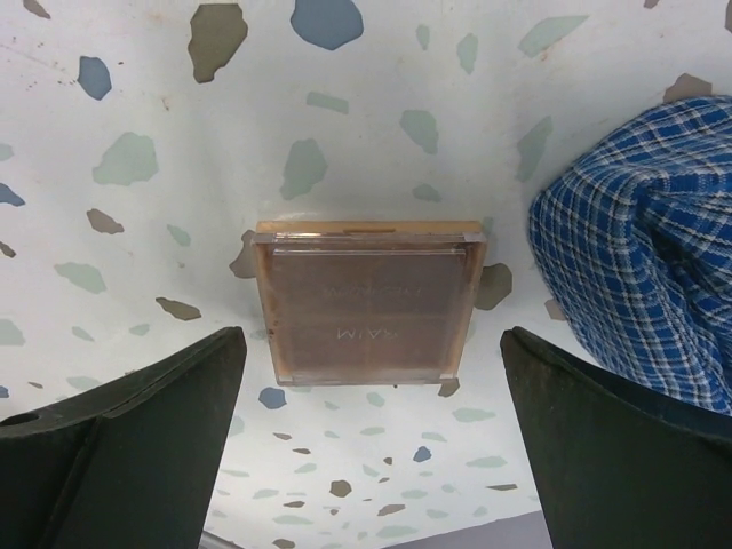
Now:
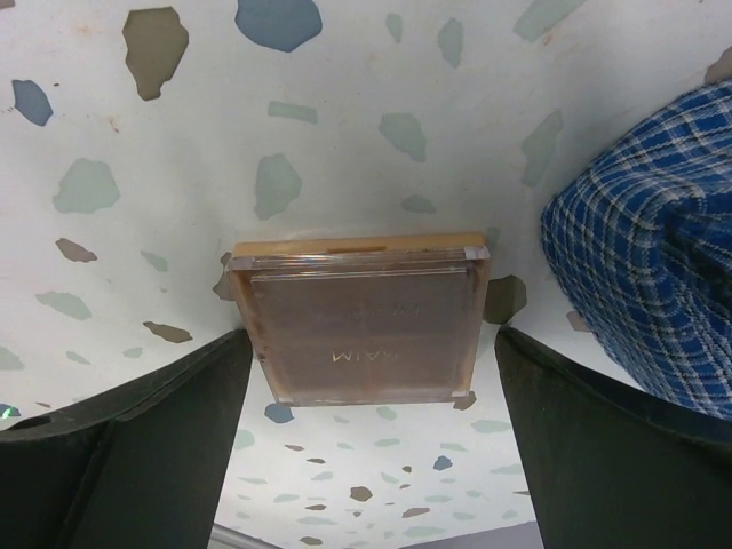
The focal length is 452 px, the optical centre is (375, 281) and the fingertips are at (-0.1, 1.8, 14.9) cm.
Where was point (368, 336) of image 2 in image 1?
[372, 314]
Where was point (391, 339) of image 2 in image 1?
[393, 317]
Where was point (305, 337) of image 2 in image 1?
[314, 313]
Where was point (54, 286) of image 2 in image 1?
[75, 257]
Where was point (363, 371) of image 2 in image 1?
[363, 349]
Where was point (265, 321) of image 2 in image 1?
[280, 296]
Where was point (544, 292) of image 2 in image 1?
[527, 281]
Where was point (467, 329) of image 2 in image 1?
[460, 311]
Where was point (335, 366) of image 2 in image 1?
[338, 343]
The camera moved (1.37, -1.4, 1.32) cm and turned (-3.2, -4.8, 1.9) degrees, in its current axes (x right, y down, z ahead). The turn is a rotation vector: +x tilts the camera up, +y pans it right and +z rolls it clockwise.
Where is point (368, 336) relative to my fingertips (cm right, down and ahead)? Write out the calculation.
Match in image 1: (372, 314)
Lens distortion: small
Corrected for the turn = (372, 314) rotated by (3.2, 4.8, -1.9) degrees = (411, 288)
Disparity in y = 288 - 336 = -48 px
Pixels from centre = 288 - 281 = 7 px
Depth = (focal length × move down - pixels from centre × move ahead) / disparity = (452 × (-1.4) - 7 × 1.32) / (-48) = (-632.8 - 9.24) / (-48) = -642.04 / (-48) = 13.4 cm
Right of the camera = (x - centre x) × depth / focal length = (368 - 375) × 13.4 / 452 = -0.2 cm
Down from the camera = (y - centre y) × depth / focal length = (336 - 281) × 13.4 / 452 = 1.6 cm
Offset = (right, down, depth) - fingertips = (-0.2, 1.6, 13.4) - (-0.1, 1.8, 14.9) = (-0.1, -0.2, -1.5) cm
Between the fingers? maybe
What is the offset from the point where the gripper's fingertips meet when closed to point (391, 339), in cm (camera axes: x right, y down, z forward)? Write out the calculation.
Match in image 1: (393, 317)
Lens distortion: small
Corrected for the turn = (393, 317) rotated by (3.2, 4.8, -1.9) degrees = (432, 291)
Disparity in y = 291 - 339 = -48 px
Pixels from centre = 291 - 281 = 10 px
Depth = (focal length × move down - pixels from centre × move ahead) / disparity = (452 × (-1.4) - 10 × 1.32) / (-48) = (-632.8 - 13.2) / (-48) = -646 / (-48) = 13.5 cm
Right of the camera = (x - centre x) × depth / focal length = (391 - 375) × 13.5 / 452 = 0.5 cm
Down from the camera = (y - centre y) × depth / focal length = (339 - 281) × 13.5 / 452 = 1.7 cm
Offset = (right, down, depth) - fingertips = (0.5, 1.7, 13.5) - (-0.1, 1.8, 14.9) = (0.6, -0.1, -1.4) cm
Between the fingers? maybe
